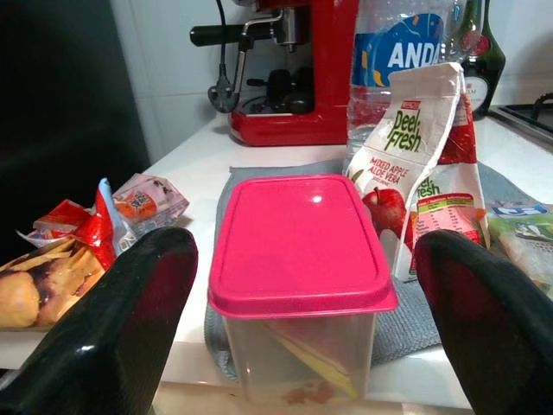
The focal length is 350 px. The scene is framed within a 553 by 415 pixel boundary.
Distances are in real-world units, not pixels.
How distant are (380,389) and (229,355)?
83 mm

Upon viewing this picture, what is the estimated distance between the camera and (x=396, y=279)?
0.679 feet

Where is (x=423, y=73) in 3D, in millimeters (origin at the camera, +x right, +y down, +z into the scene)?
(79, -75, 190)

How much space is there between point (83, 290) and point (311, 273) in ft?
0.422

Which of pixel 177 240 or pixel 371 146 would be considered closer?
pixel 177 240

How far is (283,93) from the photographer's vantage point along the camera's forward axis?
0.594 meters

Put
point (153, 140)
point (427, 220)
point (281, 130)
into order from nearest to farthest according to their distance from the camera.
point (427, 220)
point (281, 130)
point (153, 140)

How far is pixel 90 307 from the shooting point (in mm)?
62

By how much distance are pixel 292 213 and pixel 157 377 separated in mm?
102

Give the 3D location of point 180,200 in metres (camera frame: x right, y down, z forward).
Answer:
(-0.081, -0.008, 0.281)

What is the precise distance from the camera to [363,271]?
125 millimetres

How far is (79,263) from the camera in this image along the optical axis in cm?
18.7

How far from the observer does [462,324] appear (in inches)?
3.08

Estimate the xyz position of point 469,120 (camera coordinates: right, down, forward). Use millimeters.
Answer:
(98, -46, 180)

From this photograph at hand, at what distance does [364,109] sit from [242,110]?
0.996ft

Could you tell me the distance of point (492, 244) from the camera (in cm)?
20.4

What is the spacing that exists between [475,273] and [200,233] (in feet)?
0.763

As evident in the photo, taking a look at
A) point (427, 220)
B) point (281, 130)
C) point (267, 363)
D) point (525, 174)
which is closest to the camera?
point (267, 363)

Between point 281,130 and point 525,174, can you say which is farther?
point 281,130

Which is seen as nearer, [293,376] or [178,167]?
[293,376]

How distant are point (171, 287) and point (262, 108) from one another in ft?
1.564

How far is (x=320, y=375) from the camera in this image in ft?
0.489

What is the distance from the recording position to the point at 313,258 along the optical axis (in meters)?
0.135
